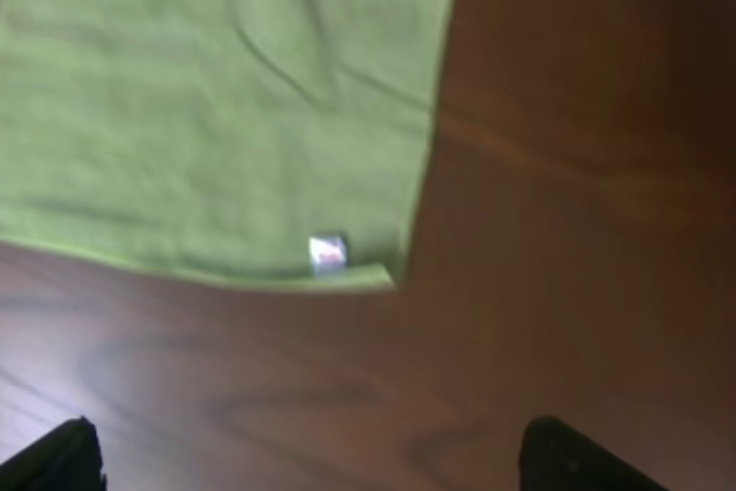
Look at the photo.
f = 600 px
the cloth @ x=199, y=126 L-R distance from jaws (mm; positive means right): -72
the cloth @ x=199, y=126 offset from the fingertips along pointing direction (mm): 329
